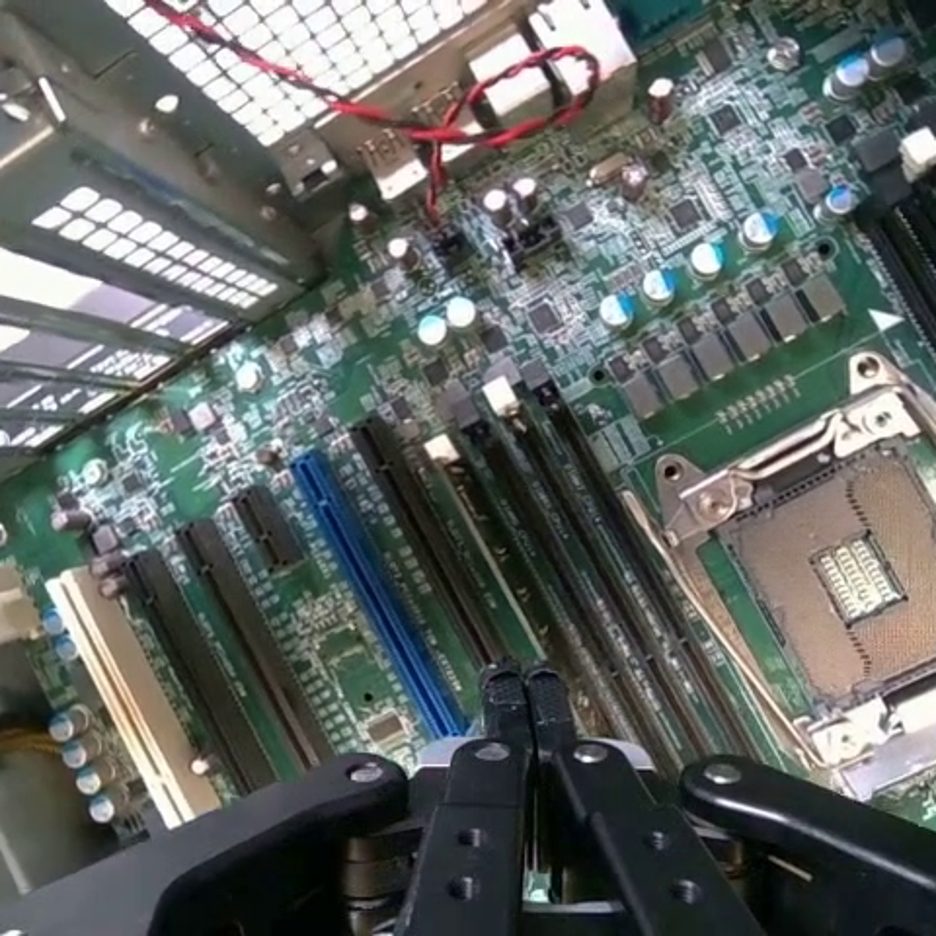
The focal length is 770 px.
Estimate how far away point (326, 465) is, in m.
0.221
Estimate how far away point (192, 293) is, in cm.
18.7
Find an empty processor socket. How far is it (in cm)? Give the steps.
Pixel: (857, 584)
Endpoints: (803, 477), (913, 679)
Size in pixels = sqrt((913 - 803)**2 + (679 - 477)**2) = 230 px
Real size ~ 5.9 cm
Distance = focal length * real size / size in pixels = 770 * 5.9 / 230 = 19.8 cm
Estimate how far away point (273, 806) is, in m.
0.093
